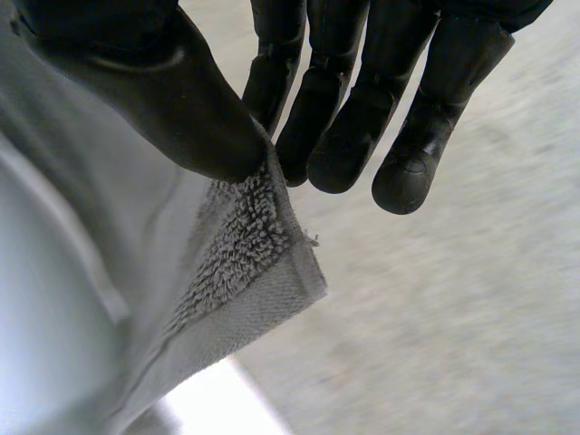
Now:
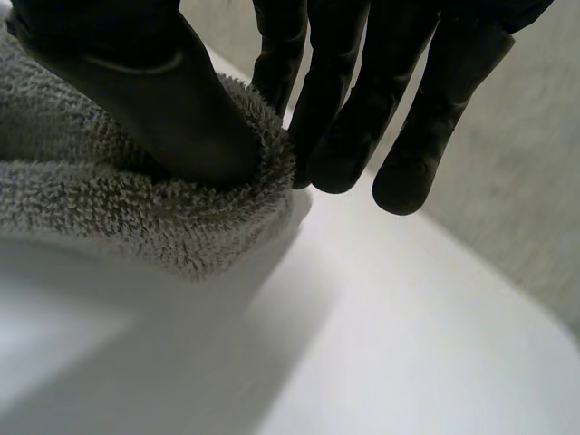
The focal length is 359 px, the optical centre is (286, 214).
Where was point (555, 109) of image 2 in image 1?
[383, 309]
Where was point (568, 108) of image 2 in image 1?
[393, 311]
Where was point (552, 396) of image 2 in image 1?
out of view
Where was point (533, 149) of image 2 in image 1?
[362, 344]
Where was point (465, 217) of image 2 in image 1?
[294, 401]
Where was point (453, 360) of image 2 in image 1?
out of view
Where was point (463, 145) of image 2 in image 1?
[301, 324]
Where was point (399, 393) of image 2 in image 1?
out of view
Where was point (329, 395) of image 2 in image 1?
out of view
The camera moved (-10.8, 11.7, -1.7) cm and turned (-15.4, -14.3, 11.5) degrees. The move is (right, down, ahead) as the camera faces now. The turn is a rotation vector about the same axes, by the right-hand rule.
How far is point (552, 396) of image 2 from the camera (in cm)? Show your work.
Same point in image 1: out of view, so can't triangulate
Depth by eye: about 36.0 cm
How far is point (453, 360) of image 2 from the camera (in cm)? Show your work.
Same point in image 1: out of view, so can't triangulate
Depth by eye: about 31.7 cm
